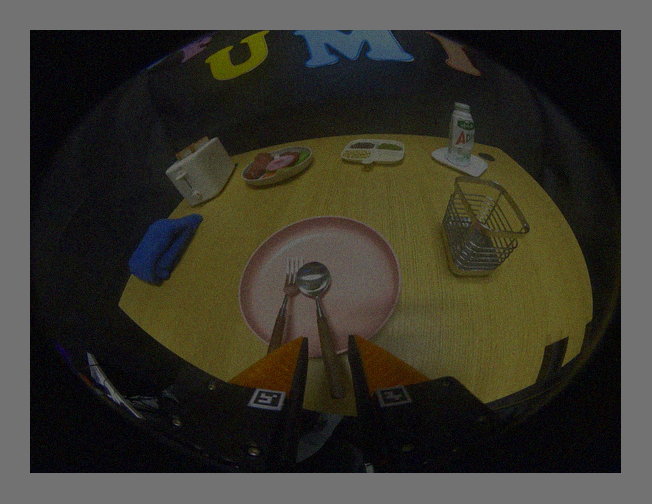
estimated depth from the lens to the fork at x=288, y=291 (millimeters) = 239
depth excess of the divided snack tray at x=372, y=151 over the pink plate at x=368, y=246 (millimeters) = 184
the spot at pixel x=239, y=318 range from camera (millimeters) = 239
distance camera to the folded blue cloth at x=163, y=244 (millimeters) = 311
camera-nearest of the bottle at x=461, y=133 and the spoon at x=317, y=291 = spoon
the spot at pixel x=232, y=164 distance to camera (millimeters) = 566
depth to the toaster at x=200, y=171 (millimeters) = 405
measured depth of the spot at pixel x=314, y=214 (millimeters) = 345
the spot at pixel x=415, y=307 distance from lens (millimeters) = 205
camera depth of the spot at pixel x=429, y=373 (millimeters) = 151
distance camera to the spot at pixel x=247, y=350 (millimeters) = 207
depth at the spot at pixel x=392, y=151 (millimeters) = 428
